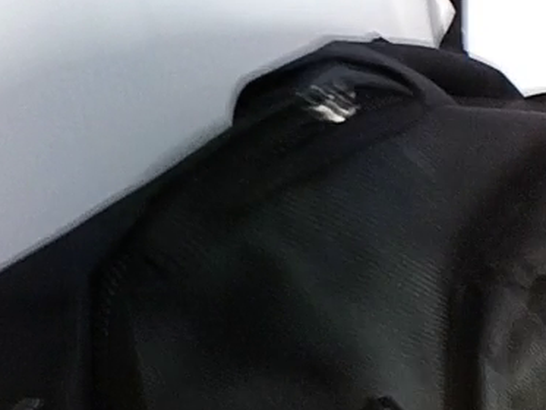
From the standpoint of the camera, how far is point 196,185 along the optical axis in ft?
0.33

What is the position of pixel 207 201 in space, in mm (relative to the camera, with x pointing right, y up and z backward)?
(-13, 1, -99)

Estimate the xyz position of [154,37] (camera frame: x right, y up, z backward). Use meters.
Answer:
(-0.045, 0.064, -0.178)

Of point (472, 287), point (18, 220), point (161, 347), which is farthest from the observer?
point (18, 220)

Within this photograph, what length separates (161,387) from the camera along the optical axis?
9.1 cm

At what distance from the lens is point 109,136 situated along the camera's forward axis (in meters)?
0.17

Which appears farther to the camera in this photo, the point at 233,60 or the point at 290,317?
the point at 233,60

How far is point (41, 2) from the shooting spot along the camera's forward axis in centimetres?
14.9

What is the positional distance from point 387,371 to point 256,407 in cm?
3.1

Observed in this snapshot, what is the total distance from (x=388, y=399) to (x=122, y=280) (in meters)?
0.06

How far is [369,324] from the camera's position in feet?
0.35

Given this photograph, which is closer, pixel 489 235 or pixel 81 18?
pixel 489 235

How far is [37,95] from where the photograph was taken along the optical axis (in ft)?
0.49

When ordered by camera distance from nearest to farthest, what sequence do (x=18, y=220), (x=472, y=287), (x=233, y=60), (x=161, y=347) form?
(x=161, y=347) < (x=472, y=287) < (x=18, y=220) < (x=233, y=60)

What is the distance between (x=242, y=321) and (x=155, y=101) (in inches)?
4.20

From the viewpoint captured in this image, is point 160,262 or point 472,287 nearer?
point 160,262

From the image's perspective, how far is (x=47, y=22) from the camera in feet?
0.49

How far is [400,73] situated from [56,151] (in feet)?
0.36

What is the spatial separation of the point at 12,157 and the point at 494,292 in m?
0.15

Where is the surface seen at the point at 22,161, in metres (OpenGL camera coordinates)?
(-0.080, 0.013, -0.144)

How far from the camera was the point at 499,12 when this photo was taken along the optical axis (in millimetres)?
417

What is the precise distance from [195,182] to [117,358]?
0.04 metres

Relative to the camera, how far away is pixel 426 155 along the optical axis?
0.12 meters
